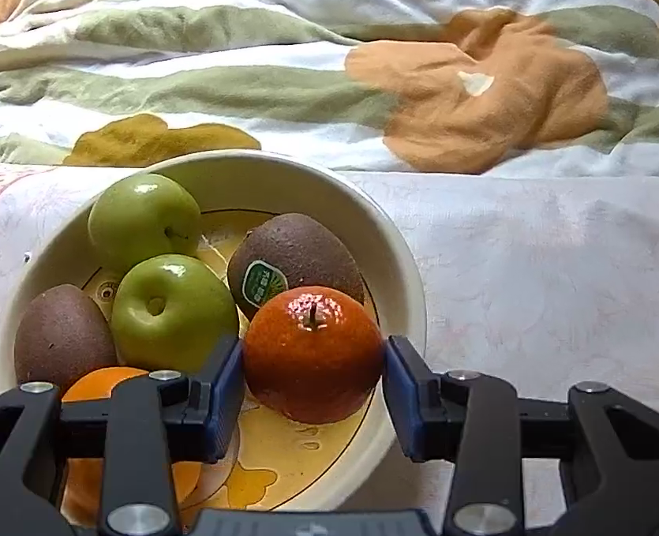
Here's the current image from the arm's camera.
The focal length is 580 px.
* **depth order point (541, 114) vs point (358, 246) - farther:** point (541, 114)
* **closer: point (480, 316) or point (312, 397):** point (312, 397)
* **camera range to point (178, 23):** 28.7 inches
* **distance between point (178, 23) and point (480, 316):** 25.4 inches
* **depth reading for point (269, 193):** 11.5 inches
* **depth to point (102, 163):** 24.8 inches
